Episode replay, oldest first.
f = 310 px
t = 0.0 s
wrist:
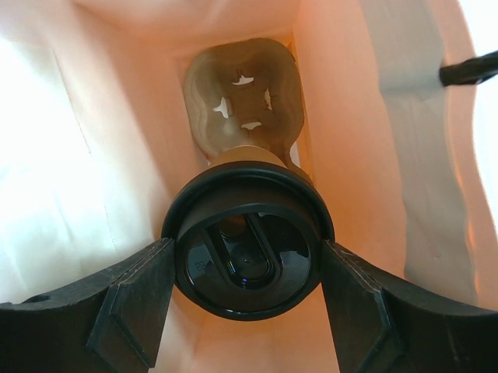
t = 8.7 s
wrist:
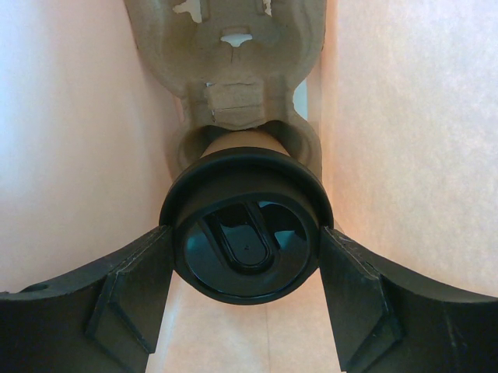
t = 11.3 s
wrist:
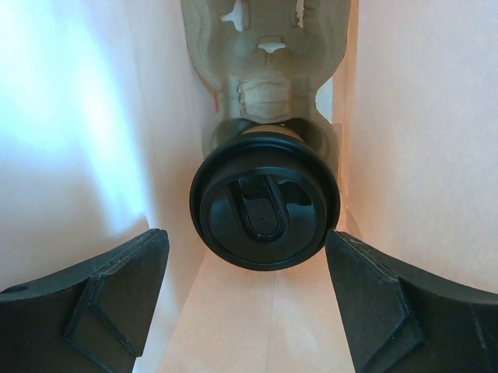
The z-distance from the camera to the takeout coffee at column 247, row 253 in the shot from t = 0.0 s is 152 mm.
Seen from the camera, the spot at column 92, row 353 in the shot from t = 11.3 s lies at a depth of 82 mm.
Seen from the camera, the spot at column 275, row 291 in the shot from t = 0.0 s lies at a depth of 154 mm.
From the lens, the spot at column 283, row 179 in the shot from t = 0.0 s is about 143 mm away.
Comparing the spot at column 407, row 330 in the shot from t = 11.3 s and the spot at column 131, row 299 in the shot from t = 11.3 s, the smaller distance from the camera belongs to the spot at column 407, row 330 in the shot from t = 11.3 s.
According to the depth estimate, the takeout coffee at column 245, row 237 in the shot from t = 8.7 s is 135 mm from the camera.
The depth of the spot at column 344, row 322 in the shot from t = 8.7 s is 112 mm.
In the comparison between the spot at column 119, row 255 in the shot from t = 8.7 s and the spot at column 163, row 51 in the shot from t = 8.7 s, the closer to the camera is the spot at column 119, row 255 in the shot from t = 8.7 s.
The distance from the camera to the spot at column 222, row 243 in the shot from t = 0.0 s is 149 mm.
